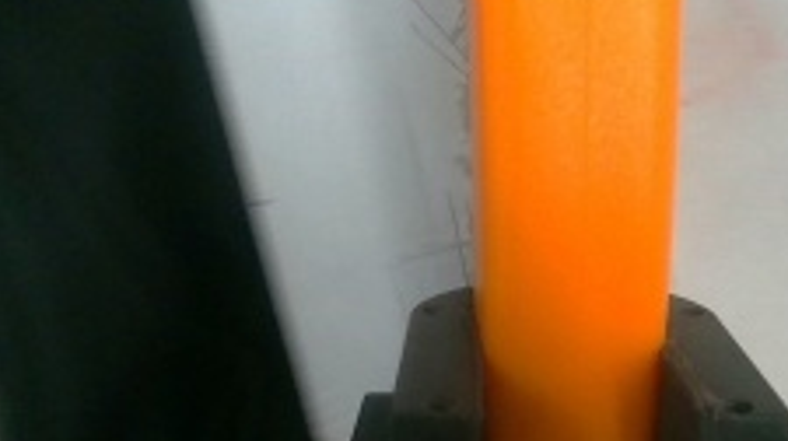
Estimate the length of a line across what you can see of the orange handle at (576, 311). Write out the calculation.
Actual span: about 2.1 cm
Opposite edges: (481, 311), (663, 311)
Apparent span = 663 - 481 = 182 px
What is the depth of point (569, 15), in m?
0.079
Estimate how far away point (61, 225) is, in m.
0.176
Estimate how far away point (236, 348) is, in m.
0.169
